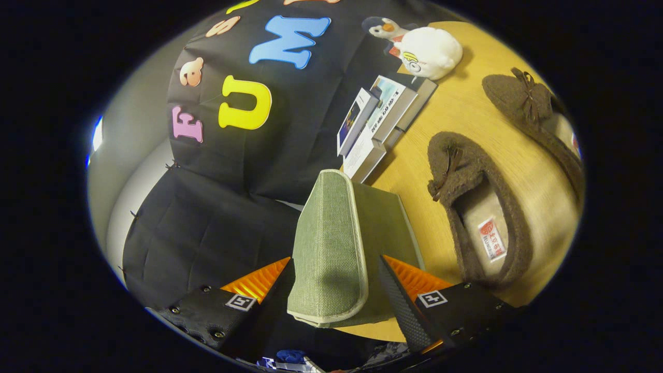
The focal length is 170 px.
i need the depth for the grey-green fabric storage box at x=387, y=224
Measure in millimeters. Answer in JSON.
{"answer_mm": 260}

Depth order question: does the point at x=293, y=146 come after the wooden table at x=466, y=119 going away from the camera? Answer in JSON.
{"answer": true}

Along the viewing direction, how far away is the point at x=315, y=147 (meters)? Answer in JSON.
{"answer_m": 0.850}

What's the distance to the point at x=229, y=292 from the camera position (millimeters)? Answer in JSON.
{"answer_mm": 65}

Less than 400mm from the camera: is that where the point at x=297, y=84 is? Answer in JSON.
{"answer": false}

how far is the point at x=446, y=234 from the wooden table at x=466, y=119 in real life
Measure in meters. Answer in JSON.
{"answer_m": 0.216}

